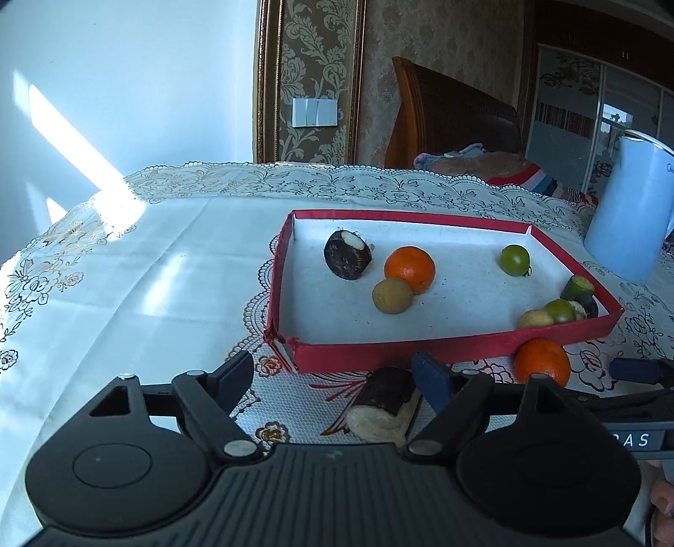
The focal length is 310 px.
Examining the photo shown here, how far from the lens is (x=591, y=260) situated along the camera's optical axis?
0.37 metres

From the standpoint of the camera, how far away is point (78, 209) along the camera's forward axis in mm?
405

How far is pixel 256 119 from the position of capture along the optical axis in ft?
2.45

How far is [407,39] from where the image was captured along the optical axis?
1.03 m

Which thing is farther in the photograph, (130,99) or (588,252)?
(130,99)

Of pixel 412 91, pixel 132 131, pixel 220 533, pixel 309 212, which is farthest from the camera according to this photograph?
pixel 412 91

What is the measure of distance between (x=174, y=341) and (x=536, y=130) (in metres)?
3.96

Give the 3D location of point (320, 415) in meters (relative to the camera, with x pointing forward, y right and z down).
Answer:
(0.168, -0.008, 0.077)

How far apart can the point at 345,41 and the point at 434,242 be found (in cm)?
86.3

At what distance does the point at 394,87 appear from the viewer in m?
1.11

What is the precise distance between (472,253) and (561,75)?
3.77m

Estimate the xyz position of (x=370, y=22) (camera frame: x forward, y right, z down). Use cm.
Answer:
(87.2, 13.6, -95.2)

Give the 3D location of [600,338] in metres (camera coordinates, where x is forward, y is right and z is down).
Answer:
(0.227, 0.268, 0.059)

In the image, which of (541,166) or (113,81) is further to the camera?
(541,166)

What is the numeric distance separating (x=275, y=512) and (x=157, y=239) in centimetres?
35.4

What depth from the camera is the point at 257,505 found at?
1.67 inches

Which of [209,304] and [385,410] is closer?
[385,410]

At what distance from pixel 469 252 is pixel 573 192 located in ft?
7.54

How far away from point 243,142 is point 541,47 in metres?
3.72

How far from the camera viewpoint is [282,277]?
0.25 meters

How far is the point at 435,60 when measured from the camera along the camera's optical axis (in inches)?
47.74

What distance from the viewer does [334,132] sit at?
966 millimetres

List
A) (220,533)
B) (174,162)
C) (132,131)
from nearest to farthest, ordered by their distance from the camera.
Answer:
(220,533) → (132,131) → (174,162)
